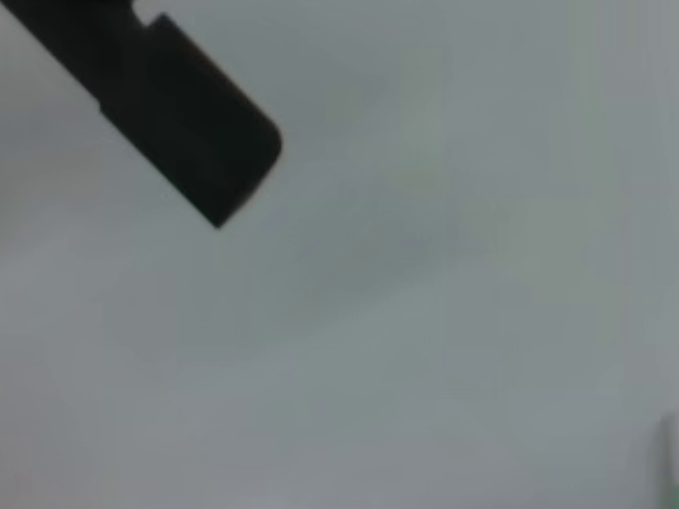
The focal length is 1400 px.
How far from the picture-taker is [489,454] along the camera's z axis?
0.206 metres

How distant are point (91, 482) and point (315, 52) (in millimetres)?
74

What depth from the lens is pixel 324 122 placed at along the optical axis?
220 mm

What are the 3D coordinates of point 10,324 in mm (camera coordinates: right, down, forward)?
(-49, 10, 217)

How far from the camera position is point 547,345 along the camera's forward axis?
0.684ft

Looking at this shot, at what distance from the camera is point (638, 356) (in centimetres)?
20.7

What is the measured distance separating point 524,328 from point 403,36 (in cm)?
5.1

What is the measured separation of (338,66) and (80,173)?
44 millimetres

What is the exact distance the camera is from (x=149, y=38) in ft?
0.418

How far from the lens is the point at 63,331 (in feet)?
0.708

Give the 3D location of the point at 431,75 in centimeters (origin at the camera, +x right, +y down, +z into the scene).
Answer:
(1.4, -2.8, 22.0)

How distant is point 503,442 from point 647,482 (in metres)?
0.021

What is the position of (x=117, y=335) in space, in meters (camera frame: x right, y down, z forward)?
(-0.033, 0.012, 0.215)

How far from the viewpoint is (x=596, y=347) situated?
20.8 cm

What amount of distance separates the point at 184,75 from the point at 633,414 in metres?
0.104

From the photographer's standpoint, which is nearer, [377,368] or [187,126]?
[187,126]

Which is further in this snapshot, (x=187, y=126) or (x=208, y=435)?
(x=208, y=435)

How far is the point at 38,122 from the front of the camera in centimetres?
22.5

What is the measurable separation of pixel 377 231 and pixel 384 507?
0.041 meters

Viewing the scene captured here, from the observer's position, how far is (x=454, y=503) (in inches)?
8.05

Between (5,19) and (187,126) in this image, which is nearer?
(187,126)
